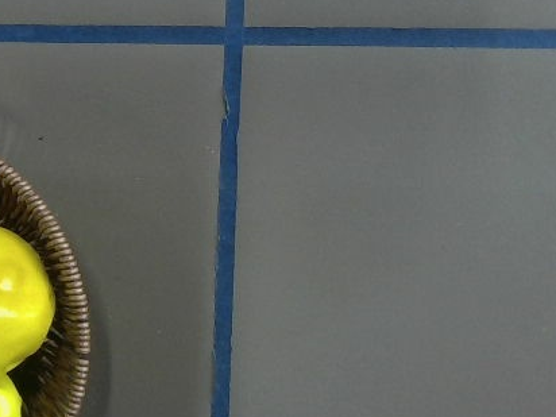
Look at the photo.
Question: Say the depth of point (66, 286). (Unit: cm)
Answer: 31.0 cm

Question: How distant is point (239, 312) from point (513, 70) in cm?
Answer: 19.7 cm

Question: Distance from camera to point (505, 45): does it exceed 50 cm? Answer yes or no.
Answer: No

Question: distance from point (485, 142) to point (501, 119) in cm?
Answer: 1.5 cm

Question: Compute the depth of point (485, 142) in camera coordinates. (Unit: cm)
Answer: 34.4 cm

